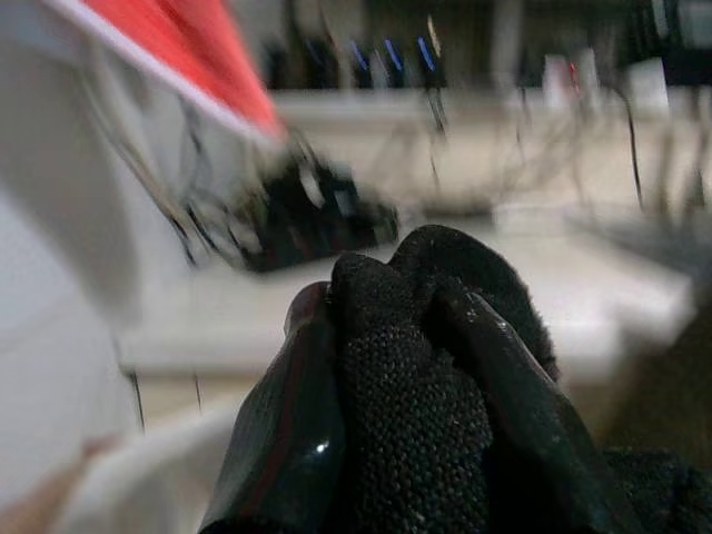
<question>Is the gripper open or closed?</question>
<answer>The gripper is closed around an item.</answer>
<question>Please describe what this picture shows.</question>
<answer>Two dark gripper fingers hold a black knitted item in front of a blurred, pale work surface with cables and dark equipment, while part of a red item with a white edge appears at the upper left.</answer>
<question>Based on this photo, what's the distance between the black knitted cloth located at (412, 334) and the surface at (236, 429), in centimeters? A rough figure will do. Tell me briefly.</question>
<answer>Estimated: 3 centimetres.</answer>
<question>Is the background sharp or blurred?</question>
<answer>It is blurred.</answer>
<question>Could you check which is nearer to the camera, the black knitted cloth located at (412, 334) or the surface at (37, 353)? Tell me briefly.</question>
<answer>The closer one is the black knitted cloth located at (412, 334).</answer>
